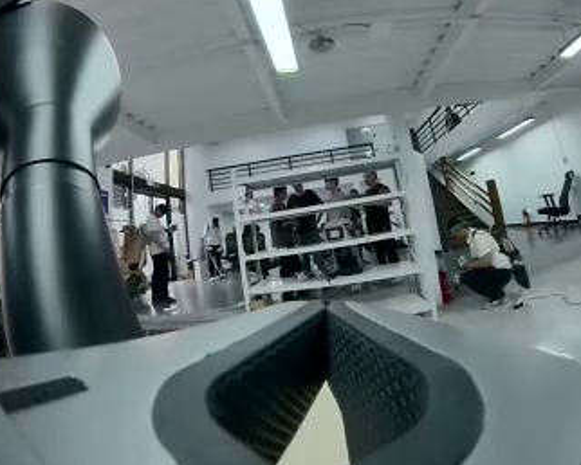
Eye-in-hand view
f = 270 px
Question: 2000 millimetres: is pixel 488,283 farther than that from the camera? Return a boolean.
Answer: True

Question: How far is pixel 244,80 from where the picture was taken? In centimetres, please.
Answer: About 276.2 centimetres from the camera.

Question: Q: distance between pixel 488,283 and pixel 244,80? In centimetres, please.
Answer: That's roughly 357.8 centimetres.

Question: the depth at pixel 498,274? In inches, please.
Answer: That's 99.7 inches.

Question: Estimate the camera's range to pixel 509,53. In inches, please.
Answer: Somewhere near 91.4 inches.

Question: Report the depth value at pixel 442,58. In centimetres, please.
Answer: Roughly 227.3 centimetres.

